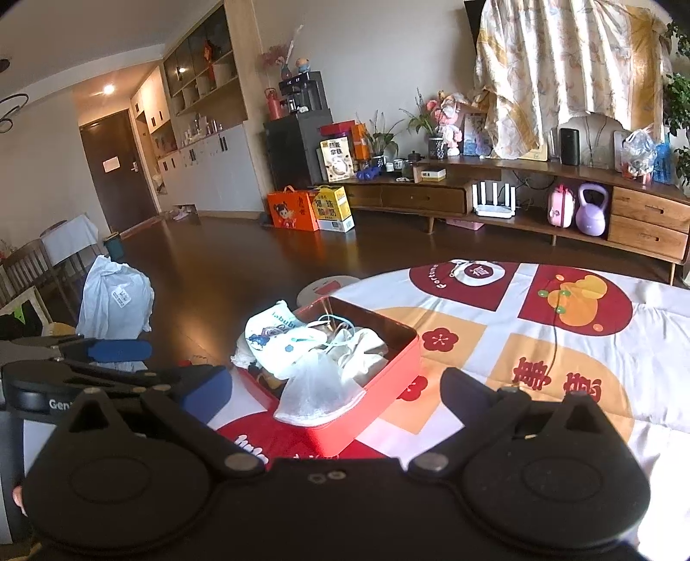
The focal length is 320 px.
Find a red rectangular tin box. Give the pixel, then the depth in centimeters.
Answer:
(380, 393), 34.9 centimeters

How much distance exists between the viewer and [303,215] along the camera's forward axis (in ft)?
7.835

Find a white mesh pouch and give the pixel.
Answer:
(317, 391)

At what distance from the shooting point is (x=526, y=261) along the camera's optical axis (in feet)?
4.861

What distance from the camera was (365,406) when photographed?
1.094 feet

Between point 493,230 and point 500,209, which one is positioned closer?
point 500,209

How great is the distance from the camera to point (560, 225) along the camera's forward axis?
1362 mm

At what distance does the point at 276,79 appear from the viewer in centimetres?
229.7

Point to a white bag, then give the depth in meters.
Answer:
[117,298], 0.711 meters

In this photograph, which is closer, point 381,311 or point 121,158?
point 381,311

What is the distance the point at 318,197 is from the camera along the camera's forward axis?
2.216 m

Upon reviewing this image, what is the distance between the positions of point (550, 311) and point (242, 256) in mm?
2201

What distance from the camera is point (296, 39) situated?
2042 millimetres

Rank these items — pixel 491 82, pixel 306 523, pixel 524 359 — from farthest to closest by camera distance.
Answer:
1. pixel 491 82
2. pixel 524 359
3. pixel 306 523

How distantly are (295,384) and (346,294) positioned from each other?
12.56 inches

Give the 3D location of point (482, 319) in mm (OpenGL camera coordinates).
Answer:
(230, -40, -473)

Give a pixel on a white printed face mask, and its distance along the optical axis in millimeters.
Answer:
(277,340), 363 millimeters

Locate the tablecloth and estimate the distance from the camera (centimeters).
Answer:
[561,345], 37.9 centimeters

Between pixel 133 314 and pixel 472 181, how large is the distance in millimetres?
1792

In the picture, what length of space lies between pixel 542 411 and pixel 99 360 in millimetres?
268

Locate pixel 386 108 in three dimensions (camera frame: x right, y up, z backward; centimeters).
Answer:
(34.3, 131.2, -199.2)

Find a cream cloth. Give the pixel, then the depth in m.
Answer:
(362, 350), 0.369 m

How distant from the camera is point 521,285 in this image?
20.58 inches
